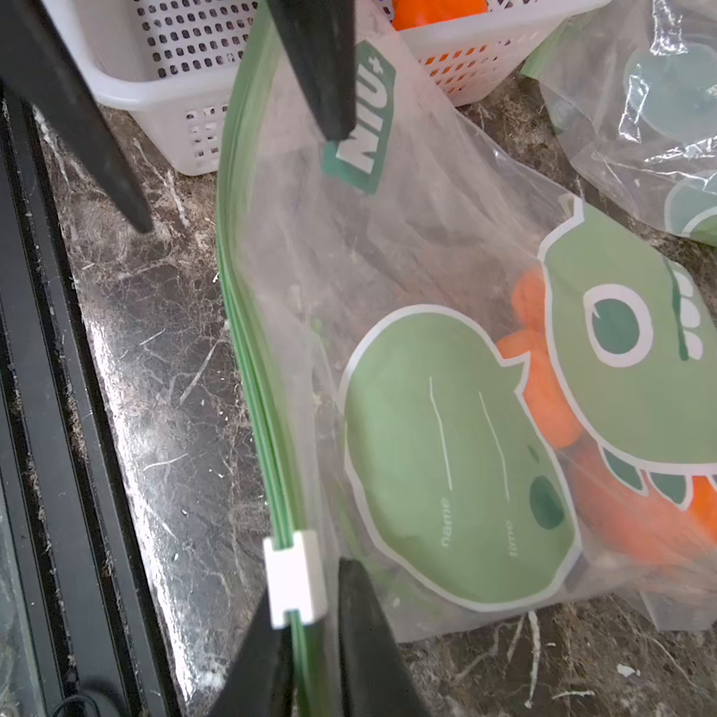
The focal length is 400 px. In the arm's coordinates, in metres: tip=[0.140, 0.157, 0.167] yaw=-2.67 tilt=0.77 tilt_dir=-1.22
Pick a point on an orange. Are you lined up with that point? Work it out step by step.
Orange: pixel (551, 411)
Spot straight below the gripper: (319, 584)
Error right in the picture ≈ 0.123 m
Error up in the picture ≈ 0.055 m
Picture right, in the arm's axes = (cos(yaw), sin(yaw)) = (cos(-2.67), sin(-2.67)) = (-0.891, -0.454)
Picture up, in the arm's axes = (-sin(yaw), cos(yaw)) = (0.454, -0.891)
Move = error right × picture right + error up × picture up = 0.123 × (-0.891, -0.454) + 0.055 × (0.454, -0.891) = (-0.085, -0.105) m
Target = tip + move = (0.140, 0.157) + (-0.085, -0.105) = (0.055, 0.052) m
Length of the move = √((-0.085)² + (-0.105)²) = 0.135 m
Lined up (within 0.02 m)? 0.135 ≥ 0.02, so no
